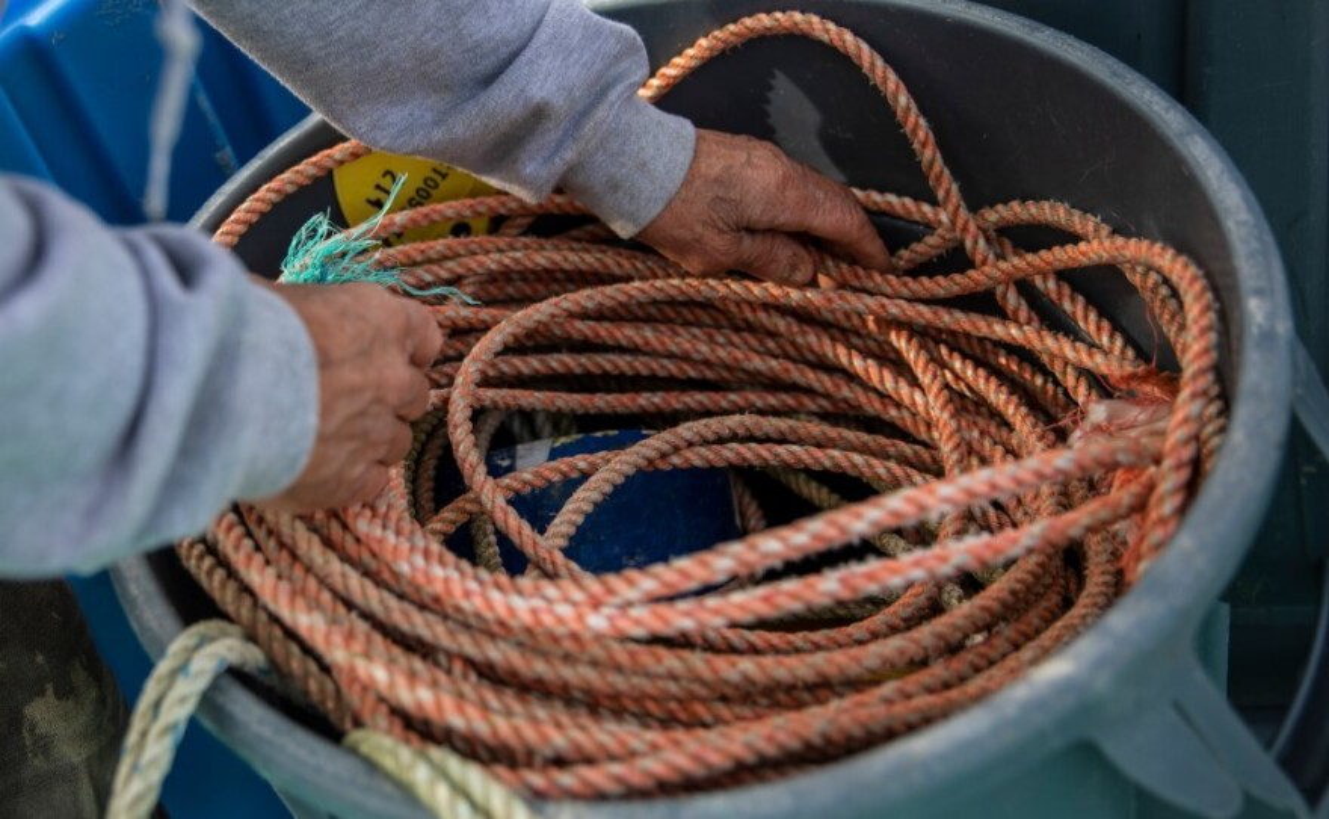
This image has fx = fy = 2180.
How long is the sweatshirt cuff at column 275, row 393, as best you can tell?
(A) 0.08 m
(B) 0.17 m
(A) 0.08 m
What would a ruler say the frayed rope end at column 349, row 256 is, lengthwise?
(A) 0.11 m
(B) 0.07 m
(A) 0.11 m
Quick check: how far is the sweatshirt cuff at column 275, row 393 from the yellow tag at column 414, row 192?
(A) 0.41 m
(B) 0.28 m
(A) 0.41 m
